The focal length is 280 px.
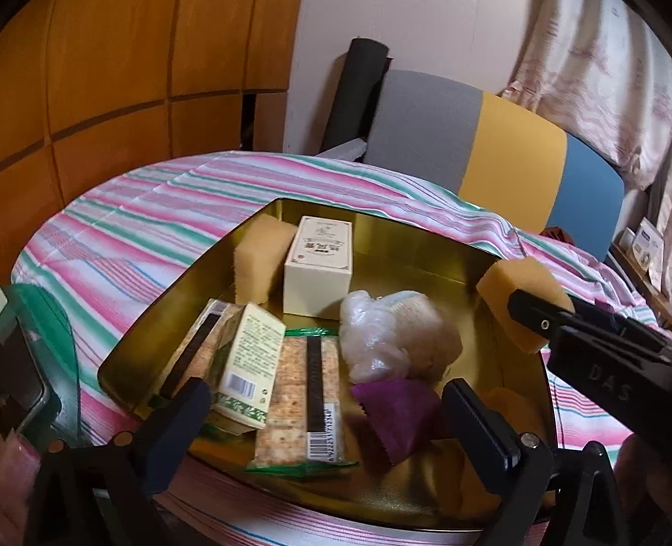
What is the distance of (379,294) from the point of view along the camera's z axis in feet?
0.906

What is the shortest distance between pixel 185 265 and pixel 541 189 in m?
1.111

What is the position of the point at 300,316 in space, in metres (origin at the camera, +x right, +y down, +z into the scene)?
(-0.030, 0.037, 0.234)

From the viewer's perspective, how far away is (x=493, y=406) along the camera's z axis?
130mm

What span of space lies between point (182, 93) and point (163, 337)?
82.3 cm

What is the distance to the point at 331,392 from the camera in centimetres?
15.0

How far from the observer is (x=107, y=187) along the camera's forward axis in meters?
0.434

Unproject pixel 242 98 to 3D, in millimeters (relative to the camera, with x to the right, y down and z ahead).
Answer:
(-356, -699, 898)

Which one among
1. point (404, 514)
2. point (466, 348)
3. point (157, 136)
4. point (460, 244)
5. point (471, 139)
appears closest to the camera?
point (404, 514)

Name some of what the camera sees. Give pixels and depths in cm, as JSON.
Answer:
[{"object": "sponge", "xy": [261, 257], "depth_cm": 21.0}, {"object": "purple wrapper", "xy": [395, 416], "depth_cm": 13.4}, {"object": "gold tray", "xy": [418, 235], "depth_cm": 30.1}, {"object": "white box", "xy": [320, 264], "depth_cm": 21.2}, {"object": "green carton", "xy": [248, 361], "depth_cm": 13.7}]

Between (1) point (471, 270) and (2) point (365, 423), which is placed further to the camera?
(1) point (471, 270)

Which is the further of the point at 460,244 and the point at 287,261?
the point at 460,244

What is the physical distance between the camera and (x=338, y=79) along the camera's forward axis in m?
1.093

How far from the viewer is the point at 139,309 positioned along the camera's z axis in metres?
0.207

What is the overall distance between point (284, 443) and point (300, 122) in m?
1.449

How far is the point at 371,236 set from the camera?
31.6cm

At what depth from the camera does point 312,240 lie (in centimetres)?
24.1

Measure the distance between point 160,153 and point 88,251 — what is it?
0.545 metres
